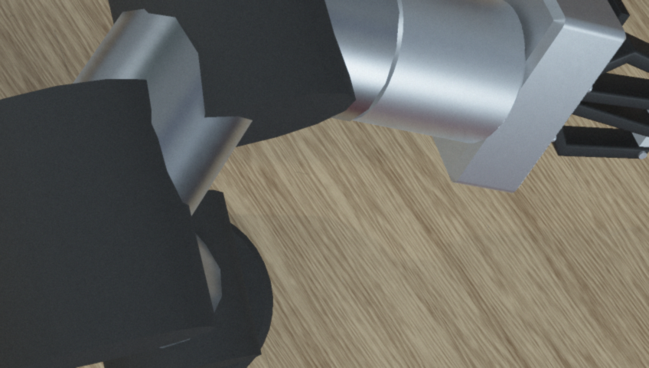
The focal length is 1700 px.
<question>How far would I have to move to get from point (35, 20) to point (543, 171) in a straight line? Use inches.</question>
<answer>approx 14.7 in</answer>
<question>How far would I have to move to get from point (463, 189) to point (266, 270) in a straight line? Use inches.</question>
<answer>approx 6.0 in</answer>
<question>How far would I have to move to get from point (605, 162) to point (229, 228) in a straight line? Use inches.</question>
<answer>approx 11.5 in</answer>
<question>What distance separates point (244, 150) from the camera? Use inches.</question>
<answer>The camera is 47.1 in from point (244, 150).</answer>
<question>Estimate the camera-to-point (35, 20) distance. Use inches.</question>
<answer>Roughly 47.5 in from the viewpoint.</answer>
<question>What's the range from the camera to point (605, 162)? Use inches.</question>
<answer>I'd estimate 47.0 in.</answer>
